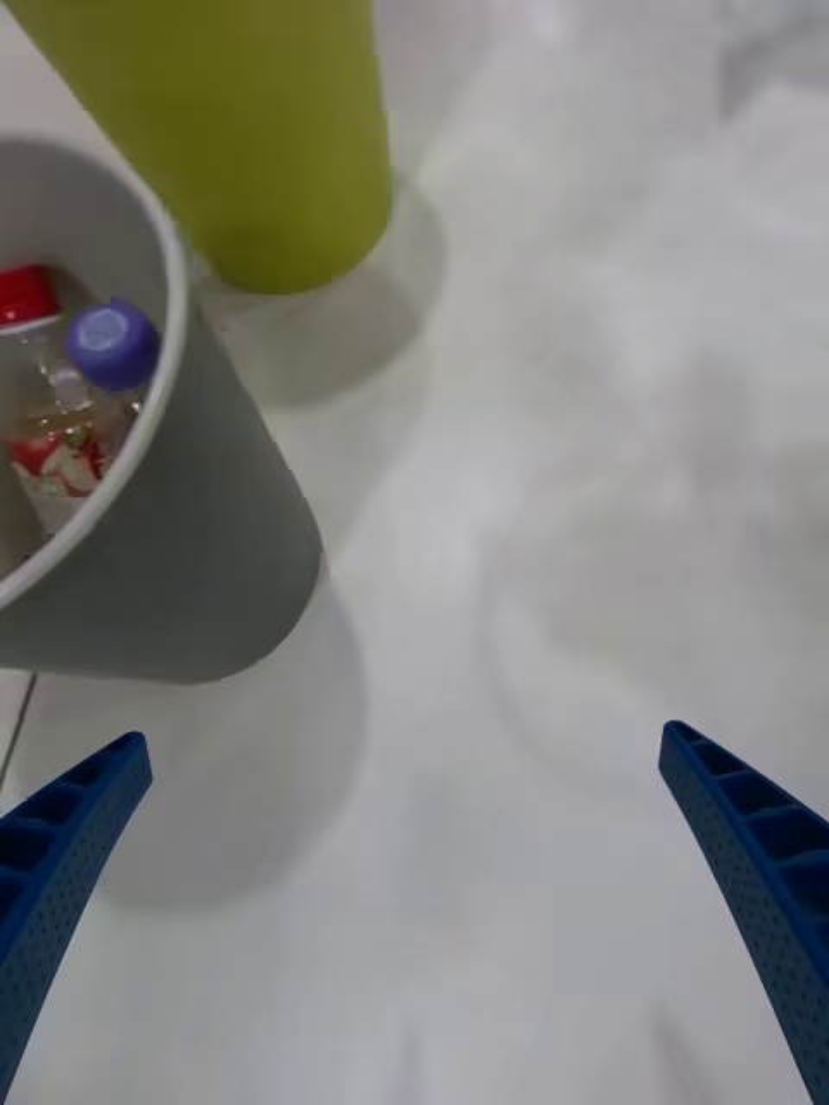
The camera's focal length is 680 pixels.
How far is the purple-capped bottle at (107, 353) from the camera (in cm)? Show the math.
Real span ≈ 3.1 cm
Opposite edges: (83, 374), (148, 319)
Span in pixels = √((148 - 83)² + (374 - 319)²) = 85 px
Distance from the camera = focal length × real span / span in pixels = 680 × 3.1 / 85 = 24.8 cm
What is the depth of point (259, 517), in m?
0.304
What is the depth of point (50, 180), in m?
0.264
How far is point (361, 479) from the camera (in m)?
0.438
